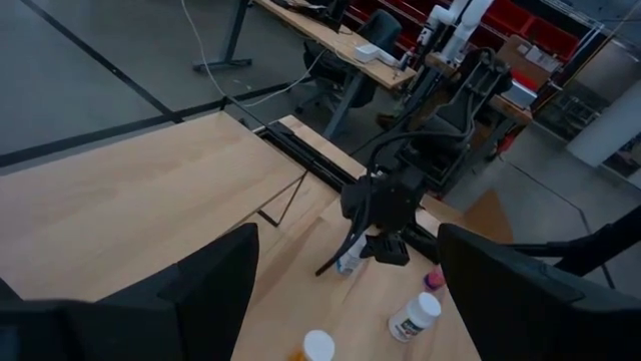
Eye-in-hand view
To be level with the white cap at [318, 346], the gripper must still advance 24 cm.
To reach the white cap at [318, 346], the hand has to go left.
Seen from the hand camera, aiming at the white cap at [318, 346] calls for a shift down.
